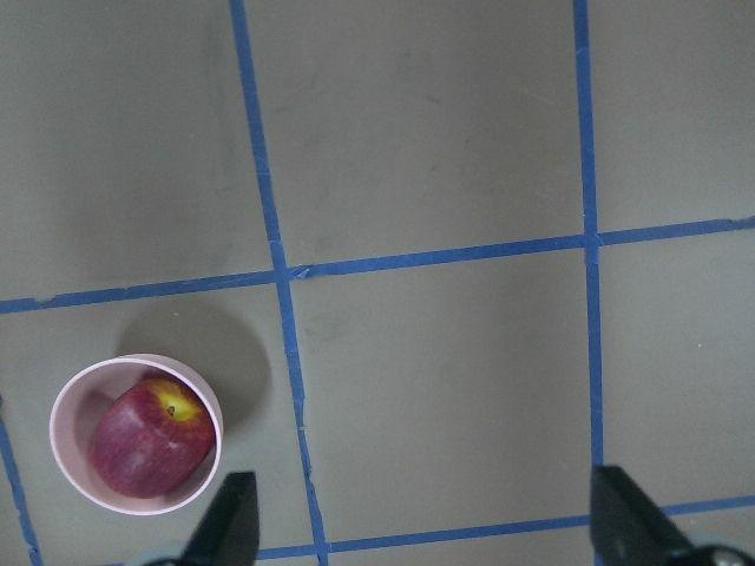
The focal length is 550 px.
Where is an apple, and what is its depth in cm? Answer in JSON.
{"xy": [156, 435], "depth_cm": 37.1}
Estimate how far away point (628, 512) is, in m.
0.12
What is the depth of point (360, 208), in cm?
40.5
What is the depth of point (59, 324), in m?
0.42
